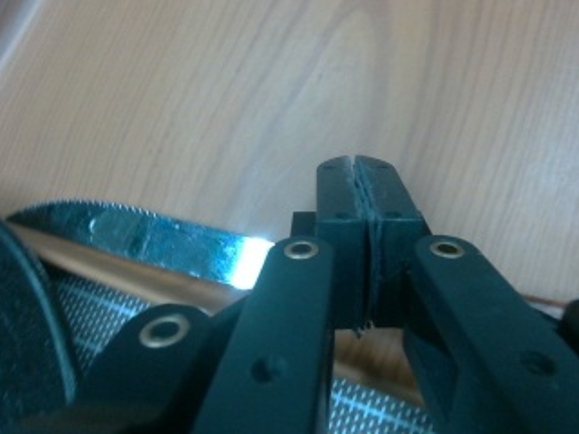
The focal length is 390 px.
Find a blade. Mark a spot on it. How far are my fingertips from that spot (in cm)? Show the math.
Where the fingertips would meet: pixel (348, 200), depth ≈ 10.8 cm
Blade: pixel (180, 246), depth ≈ 11.5 cm
Forward = object depth - fingertip depth = 11.5 - 10.8 = 0.7 cm
Right of the fingertips ≈ -4.9 cm
Down from the fingertips ≈ 1.3 cm
Distance = √(forward² + right² + down²) = √(0.7² + (-4.9)² + 1.3²) = 5.1 cm
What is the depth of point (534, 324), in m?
0.058
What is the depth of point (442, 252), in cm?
7.9
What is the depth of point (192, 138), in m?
0.125
